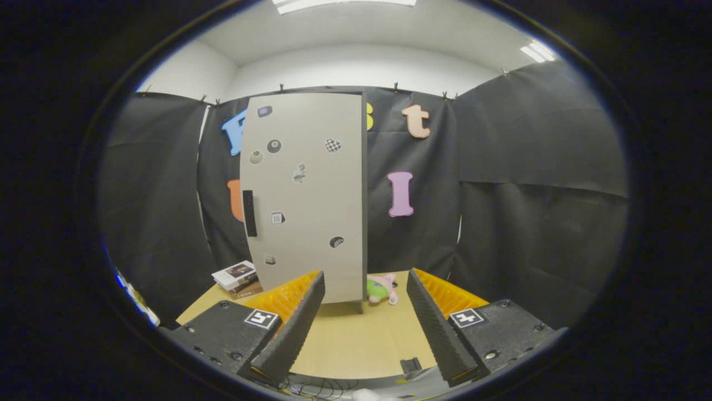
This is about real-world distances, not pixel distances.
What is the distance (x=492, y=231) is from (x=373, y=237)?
763 mm

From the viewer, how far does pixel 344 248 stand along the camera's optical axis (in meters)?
0.537

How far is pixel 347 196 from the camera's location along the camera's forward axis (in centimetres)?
52.0

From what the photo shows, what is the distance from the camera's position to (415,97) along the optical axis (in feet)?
3.466

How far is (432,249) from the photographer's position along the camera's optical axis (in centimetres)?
118.7

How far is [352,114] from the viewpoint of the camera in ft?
1.594

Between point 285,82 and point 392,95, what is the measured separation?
0.822 meters

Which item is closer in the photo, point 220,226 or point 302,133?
point 302,133

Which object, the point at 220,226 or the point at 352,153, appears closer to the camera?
the point at 352,153

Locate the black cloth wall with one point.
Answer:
(534, 211)

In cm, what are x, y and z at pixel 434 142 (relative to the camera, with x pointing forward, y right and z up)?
(109.8, 50.5, 47.5)

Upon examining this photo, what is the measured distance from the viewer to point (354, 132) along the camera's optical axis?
0.495 metres

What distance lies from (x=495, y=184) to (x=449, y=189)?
14.13 inches

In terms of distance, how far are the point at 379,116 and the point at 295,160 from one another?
0.846 metres

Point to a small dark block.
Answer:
(411, 365)

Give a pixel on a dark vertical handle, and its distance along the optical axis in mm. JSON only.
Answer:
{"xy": [250, 213], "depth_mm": 461}

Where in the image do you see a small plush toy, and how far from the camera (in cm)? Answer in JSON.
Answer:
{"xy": [381, 288], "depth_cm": 73.1}

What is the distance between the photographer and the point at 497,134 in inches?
27.93

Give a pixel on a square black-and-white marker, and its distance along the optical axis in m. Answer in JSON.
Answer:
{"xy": [261, 318], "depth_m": 0.060}

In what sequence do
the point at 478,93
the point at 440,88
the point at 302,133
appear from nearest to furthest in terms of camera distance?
the point at 302,133, the point at 478,93, the point at 440,88

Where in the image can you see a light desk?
(356,339)

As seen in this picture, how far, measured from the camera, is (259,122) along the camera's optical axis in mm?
428

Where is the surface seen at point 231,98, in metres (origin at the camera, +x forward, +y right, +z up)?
(0.913, -1.088, 0.998)
